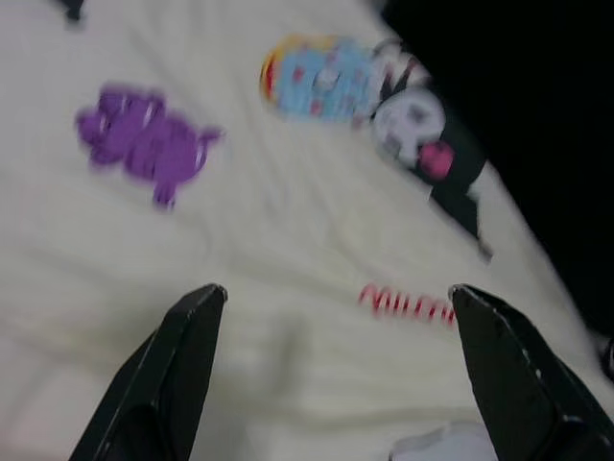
> Find the depth of the surface at (468, 304).
(A) 5.0 cm
(B) 10.2 cm
(B) 10.2 cm
> Which is nearer in depth, the surface at (408, 414) or the surface at (529, 255)?
(A) the surface at (408, 414)
(B) the surface at (529, 255)
(A) the surface at (408, 414)
> Estimate the camera's range to the surface at (433, 154).
(A) 42.3 cm
(B) 87.7 cm
(C) 181.5 cm
(A) 42.3 cm
> Guess how far the surface at (216, 48) is from the lens.
(A) 5.2 cm
(B) 39.1 cm
(C) 20.0 cm
(D) 10.2 cm
(B) 39.1 cm
> Estimate the camera's range to the surface at (323, 397).
(A) 25.3 cm
(B) 6.1 cm
(C) 12.4 cm
(A) 25.3 cm
> Find out if the surface at (135, 79) is farther than 20 cm from the camera
(A) Yes
(B) No
(A) Yes
